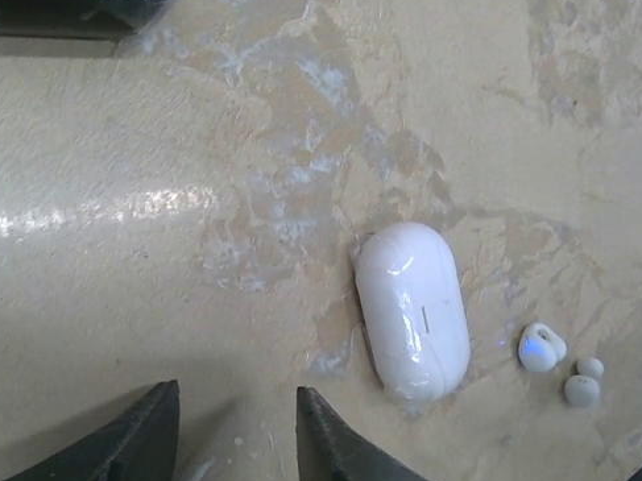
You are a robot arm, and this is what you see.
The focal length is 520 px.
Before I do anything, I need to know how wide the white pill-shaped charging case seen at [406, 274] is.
The white pill-shaped charging case seen at [406, 274] measures 3.7 cm across.
